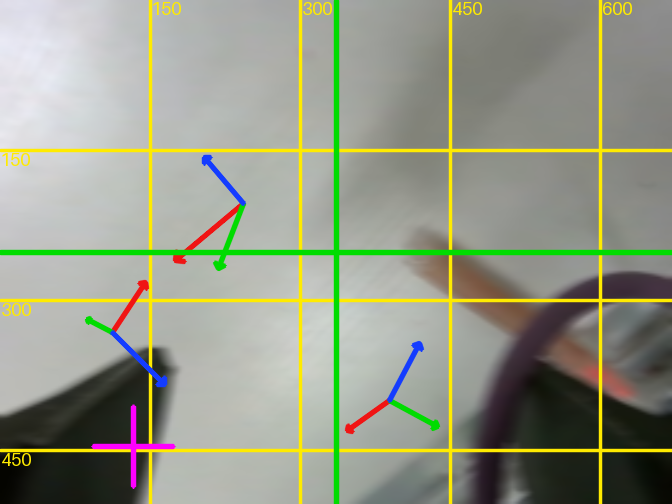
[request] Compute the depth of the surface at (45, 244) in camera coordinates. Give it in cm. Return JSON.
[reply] {"result_cm": 21.4}
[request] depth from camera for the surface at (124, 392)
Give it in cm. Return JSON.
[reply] {"result_cm": 12.1}
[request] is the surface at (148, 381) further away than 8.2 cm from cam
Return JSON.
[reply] {"result": true}
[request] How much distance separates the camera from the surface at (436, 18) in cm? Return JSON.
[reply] {"result_cm": 17.8}
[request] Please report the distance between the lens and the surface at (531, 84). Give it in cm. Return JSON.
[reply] {"result_cm": 18.6}
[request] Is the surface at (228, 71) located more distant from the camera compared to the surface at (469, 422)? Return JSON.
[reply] {"result": false}
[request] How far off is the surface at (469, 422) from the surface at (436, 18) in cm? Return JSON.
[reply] {"result_cm": 16.0}
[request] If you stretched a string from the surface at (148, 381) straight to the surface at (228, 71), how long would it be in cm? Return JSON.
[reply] {"result_cm": 9.9}
